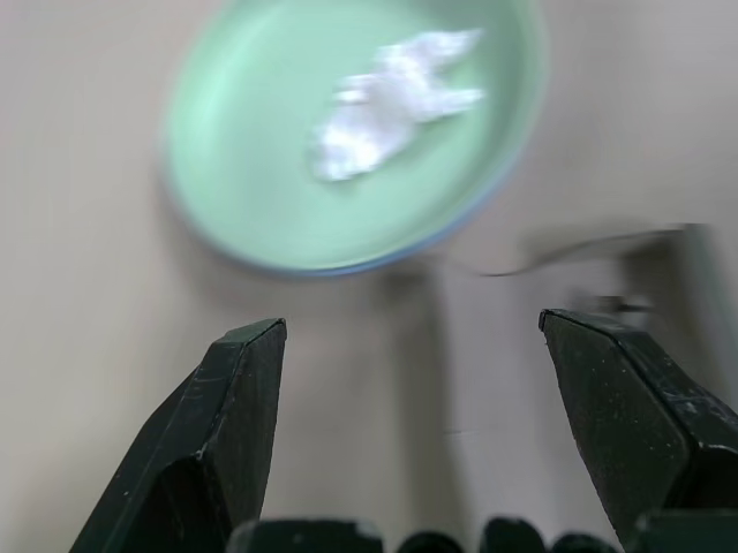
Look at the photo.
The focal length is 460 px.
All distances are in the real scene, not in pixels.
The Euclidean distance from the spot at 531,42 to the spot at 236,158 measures 0.16 m.
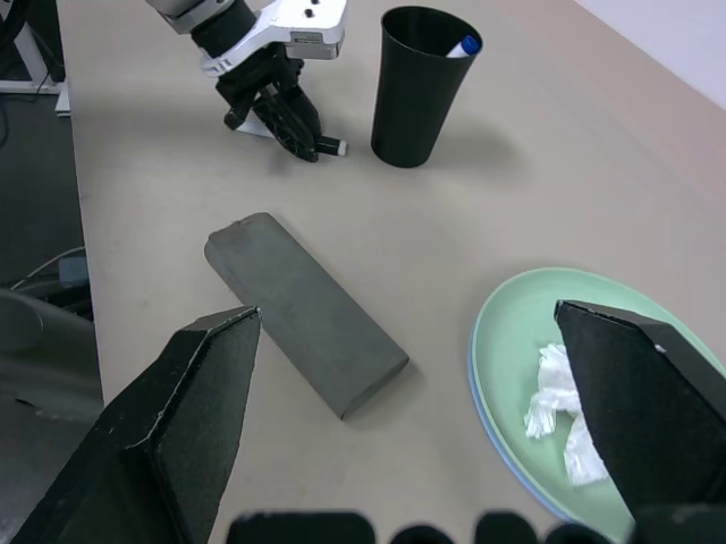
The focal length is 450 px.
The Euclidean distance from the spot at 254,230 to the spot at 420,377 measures 0.15 m.
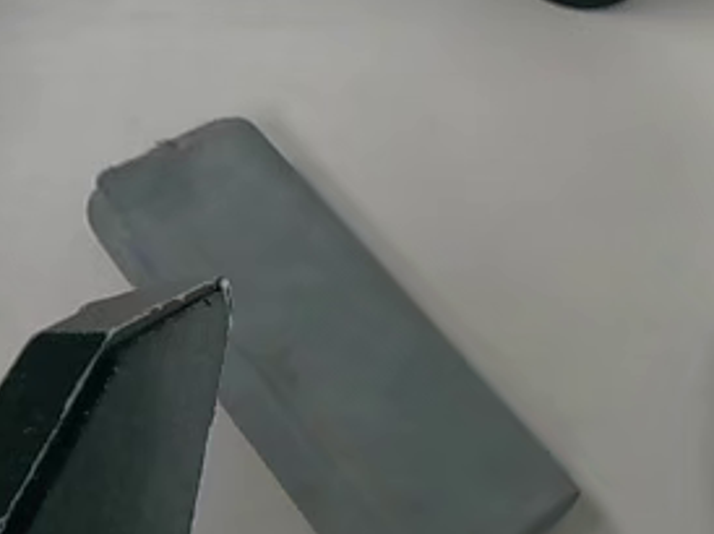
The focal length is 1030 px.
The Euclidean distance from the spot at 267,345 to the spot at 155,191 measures 0.06 m.
